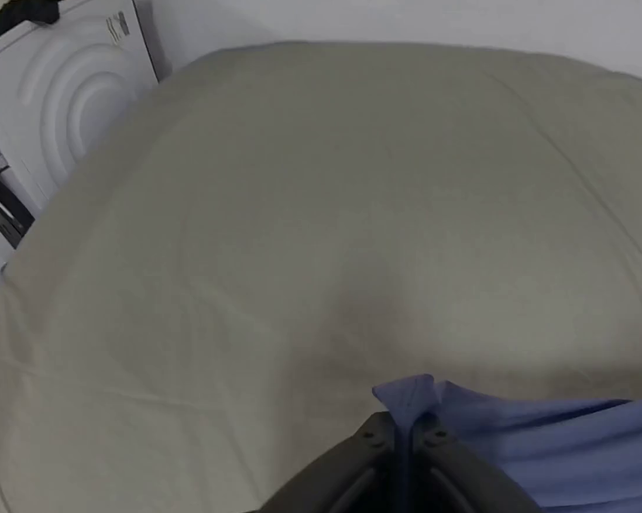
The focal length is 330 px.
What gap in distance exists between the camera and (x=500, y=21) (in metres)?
0.663

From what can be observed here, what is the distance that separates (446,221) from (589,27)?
2.983 ft

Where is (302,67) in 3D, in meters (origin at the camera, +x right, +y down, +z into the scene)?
(-0.055, -0.383, 0.617)

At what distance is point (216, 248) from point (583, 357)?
0.328m

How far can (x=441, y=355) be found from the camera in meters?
0.207

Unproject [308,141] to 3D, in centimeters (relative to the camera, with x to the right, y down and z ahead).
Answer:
(-2.1, -14.3, 40.6)

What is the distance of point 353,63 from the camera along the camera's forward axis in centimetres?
60.0

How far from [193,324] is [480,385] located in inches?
8.88

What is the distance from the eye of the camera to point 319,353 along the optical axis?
0.228 metres

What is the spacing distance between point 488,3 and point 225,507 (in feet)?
3.520

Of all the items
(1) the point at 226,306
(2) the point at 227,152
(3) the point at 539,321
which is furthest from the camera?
(2) the point at 227,152

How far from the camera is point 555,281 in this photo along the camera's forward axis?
0.725 ft

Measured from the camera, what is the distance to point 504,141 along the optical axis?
0.351 m

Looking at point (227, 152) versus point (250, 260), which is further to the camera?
point (227, 152)

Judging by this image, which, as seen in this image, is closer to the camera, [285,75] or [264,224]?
[264,224]

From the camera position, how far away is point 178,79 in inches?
29.24

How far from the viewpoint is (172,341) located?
0.851ft

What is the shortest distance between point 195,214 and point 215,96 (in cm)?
35.7

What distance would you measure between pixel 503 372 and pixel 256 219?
258 millimetres

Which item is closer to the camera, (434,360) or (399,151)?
(434,360)

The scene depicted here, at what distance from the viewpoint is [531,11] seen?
608mm

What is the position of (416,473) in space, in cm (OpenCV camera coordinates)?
(2.5, 6.3, 7.9)

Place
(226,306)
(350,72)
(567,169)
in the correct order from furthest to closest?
(350,72) > (567,169) > (226,306)
